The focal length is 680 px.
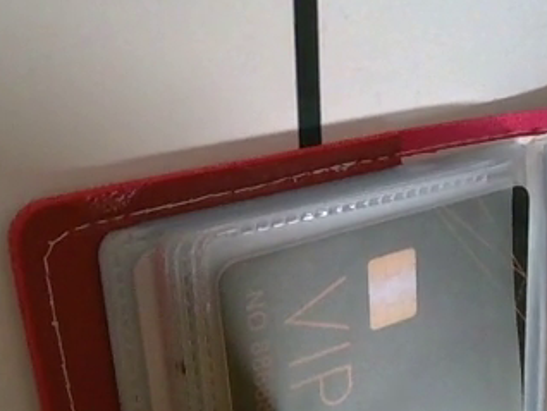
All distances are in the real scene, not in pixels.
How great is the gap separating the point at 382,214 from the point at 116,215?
0.04m

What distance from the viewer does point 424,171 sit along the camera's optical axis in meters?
0.10

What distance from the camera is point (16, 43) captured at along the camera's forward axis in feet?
0.26

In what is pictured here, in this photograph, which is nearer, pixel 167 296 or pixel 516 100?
pixel 167 296

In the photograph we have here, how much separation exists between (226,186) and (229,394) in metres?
0.03

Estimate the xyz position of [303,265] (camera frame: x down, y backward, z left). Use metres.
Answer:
(0.008, -0.091, -0.004)

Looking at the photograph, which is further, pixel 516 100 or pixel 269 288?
pixel 516 100

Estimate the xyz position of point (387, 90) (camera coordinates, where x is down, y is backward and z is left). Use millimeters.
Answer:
(-18, -104, -17)

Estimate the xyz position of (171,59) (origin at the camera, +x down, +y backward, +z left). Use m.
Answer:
(-0.019, -0.087, 0.013)

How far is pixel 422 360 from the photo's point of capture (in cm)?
10.4

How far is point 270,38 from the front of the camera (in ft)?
0.30

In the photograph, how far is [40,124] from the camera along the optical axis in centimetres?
8.1

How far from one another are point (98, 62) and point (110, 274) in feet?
0.09

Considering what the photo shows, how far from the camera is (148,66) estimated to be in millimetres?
86

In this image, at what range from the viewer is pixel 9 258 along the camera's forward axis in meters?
0.08

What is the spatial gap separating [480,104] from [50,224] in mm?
72

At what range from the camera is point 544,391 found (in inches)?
4.96

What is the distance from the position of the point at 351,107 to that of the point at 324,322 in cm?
3.2

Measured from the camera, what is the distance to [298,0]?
94 mm

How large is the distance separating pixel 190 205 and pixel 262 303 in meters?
0.02

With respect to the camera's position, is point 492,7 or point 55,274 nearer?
point 55,274
